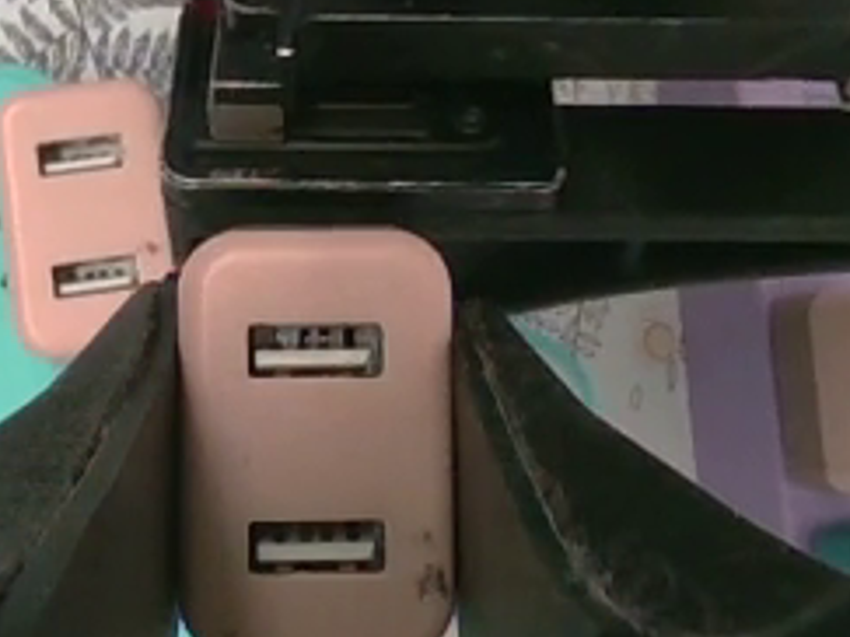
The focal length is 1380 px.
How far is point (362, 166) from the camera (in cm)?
17.0
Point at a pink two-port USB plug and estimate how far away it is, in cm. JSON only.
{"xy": [316, 435], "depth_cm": 12.2}
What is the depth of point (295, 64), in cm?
16.8
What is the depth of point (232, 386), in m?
0.112
